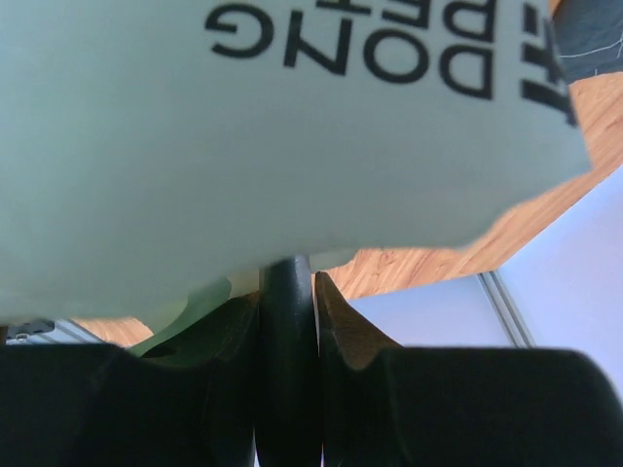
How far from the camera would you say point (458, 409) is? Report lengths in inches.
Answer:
It's 1.2 inches away.
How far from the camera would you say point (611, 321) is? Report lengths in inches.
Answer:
It's 21.3 inches away.
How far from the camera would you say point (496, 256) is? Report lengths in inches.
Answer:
It's 26.3 inches away.
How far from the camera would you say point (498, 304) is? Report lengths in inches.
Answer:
It's 29.5 inches away.
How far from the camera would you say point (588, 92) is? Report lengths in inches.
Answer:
It's 12.9 inches away.
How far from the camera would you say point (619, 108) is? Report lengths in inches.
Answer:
It's 14.1 inches away.
